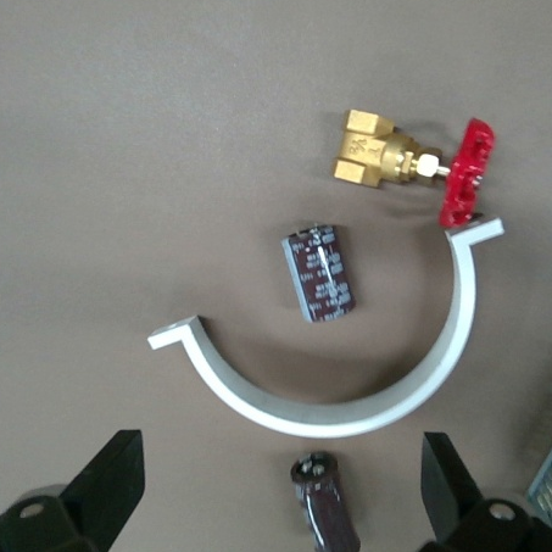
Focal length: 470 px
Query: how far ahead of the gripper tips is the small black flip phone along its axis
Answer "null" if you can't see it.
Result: null
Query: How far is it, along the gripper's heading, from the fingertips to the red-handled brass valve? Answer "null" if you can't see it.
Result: Around 0.074m to go.
